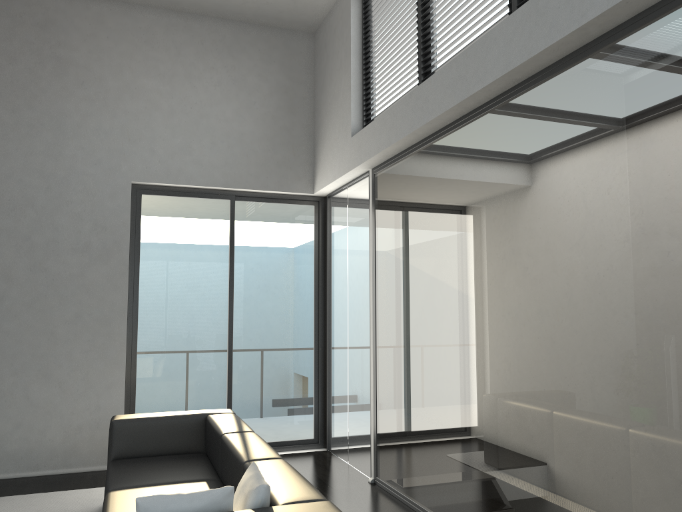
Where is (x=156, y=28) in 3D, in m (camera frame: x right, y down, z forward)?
(-1.86, -2.29, 5.95)

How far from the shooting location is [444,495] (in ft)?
12.8

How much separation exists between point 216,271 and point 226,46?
2358 mm

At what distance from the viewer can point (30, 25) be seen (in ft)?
18.2

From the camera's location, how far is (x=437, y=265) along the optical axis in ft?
13.4

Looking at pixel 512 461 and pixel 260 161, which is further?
pixel 260 161

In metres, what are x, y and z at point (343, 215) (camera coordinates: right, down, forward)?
(0.02, -0.41, 5.94)

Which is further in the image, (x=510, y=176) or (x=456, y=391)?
(x=456, y=391)

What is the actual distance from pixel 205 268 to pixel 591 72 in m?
4.24

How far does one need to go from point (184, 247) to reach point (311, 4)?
9.01 feet

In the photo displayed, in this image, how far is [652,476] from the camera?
2386 mm

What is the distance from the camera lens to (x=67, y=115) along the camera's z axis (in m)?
5.59

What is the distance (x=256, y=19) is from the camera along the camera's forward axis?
245 inches

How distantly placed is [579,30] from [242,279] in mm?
4260

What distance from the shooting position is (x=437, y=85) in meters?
3.84

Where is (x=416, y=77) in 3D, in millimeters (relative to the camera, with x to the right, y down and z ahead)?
(576, -1363, 4501)

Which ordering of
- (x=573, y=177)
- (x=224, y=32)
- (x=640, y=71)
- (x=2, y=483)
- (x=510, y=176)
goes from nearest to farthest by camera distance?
(x=640, y=71), (x=573, y=177), (x=510, y=176), (x=2, y=483), (x=224, y=32)

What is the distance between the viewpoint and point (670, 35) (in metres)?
2.37

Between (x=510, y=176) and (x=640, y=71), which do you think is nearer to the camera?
(x=640, y=71)

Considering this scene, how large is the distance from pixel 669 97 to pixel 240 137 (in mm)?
4501

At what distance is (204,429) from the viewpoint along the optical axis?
4497 mm

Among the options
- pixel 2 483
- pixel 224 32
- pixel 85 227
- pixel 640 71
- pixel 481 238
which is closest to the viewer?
pixel 640 71

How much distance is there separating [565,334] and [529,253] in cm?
49
